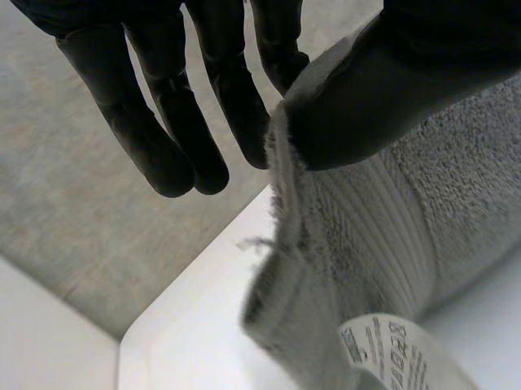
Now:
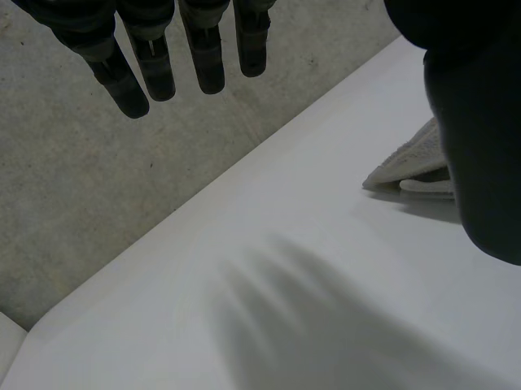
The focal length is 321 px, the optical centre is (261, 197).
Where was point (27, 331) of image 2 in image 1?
[119, 341]
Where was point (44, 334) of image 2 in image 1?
[140, 340]
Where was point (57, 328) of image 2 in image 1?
[152, 334]
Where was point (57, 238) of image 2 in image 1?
[134, 258]
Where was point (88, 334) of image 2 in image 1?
[190, 333]
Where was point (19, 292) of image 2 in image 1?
[107, 309]
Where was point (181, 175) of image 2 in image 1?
[231, 191]
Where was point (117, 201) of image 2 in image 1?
[180, 221]
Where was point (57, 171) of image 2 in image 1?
[129, 200]
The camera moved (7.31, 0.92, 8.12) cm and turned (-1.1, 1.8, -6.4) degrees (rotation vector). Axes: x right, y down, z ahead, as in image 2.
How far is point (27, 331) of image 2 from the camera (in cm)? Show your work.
Same point in image 1: (119, 341)
Lens distortion: small
With the camera's turn undone = (119, 341) rotated by (1.1, -1.8, 6.4) degrees = (93, 318)
Shift in x = 93 - 27 = 66 px
Pixels from centre = 93 - 261 = -168 px
Depth = (focal length × move right - pixels from centre × move ahead) / shift = (321 × 7.31 - (-168) × 8.12) / 66 = (2346.51 - (-1364.16)) / 66 = 3710.67 / 66 = 56.2 cm
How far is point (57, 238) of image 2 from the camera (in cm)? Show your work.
Same point in image 1: (134, 258)
Lens distortion: small
With the camera's turn undone = (134, 258) rotated by (1.1, -1.8, 6.4) degrees = (117, 237)
Shift in x = 117 - 57 = 60 px
Pixels from centre = 117 - 261 = -144 px
Depth = (focal length × move right - pixels from centre × move ahead) / shift = (321 × 7.31 - (-144) × 8.12) / 60 = (2346.51 - (-1169.28)) / 60 = 3515.79 / 60 = 58.6 cm
